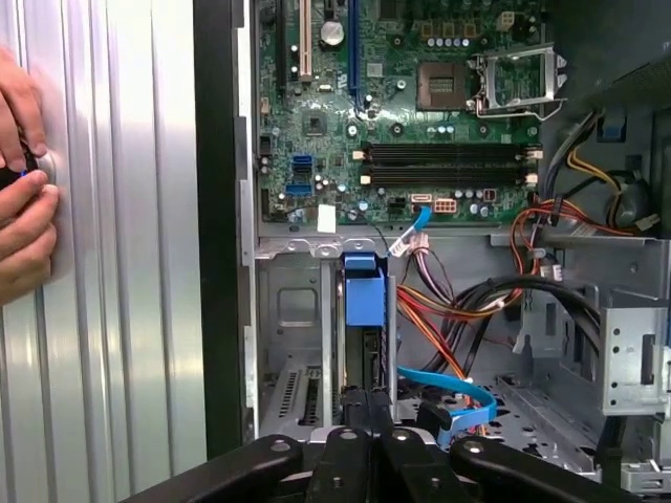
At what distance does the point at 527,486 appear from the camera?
0.10 meters

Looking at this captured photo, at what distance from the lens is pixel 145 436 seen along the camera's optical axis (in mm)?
394

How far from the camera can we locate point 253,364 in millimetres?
220

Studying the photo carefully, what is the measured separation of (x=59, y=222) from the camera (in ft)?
1.24

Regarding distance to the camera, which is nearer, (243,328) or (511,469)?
(511,469)

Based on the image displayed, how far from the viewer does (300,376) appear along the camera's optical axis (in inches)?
14.09

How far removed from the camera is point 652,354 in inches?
8.93

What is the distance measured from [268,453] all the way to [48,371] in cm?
38.5

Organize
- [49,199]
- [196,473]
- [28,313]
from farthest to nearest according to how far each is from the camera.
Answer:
[28,313]
[49,199]
[196,473]

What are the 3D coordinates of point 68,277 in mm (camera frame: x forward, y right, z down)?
(382, -248, 19)

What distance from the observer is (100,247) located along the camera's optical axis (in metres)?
0.38

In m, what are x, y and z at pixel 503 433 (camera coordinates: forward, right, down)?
(0.291, 0.119, 0.125)

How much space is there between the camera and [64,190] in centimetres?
37.7

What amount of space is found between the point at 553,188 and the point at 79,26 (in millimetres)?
444

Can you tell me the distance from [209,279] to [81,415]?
0.29m

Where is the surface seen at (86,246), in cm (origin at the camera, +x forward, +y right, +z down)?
(38.1, -23.0, -0.9)

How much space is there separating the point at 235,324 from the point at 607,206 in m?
0.35

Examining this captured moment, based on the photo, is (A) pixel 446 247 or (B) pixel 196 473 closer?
(B) pixel 196 473

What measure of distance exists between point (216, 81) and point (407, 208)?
0.673ft

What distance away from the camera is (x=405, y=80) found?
0.36 meters

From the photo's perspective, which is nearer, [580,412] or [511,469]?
[511,469]

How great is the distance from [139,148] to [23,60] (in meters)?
0.13

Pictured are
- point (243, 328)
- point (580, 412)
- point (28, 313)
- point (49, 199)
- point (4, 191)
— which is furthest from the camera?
point (28, 313)
